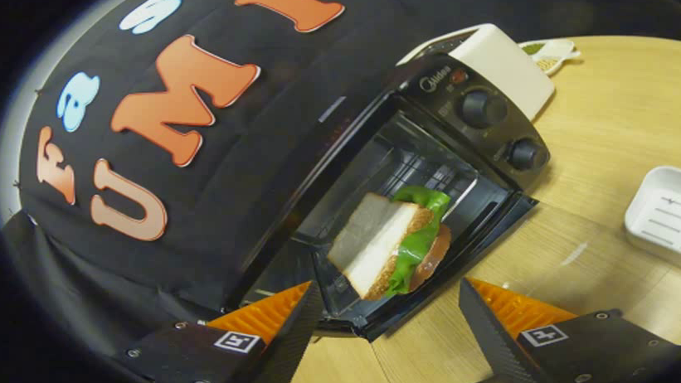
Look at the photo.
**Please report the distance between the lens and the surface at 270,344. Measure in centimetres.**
8.5

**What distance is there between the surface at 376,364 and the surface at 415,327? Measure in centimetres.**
8.6

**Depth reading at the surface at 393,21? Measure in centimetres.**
54.6

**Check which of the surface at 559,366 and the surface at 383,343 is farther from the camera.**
surface at 383,343

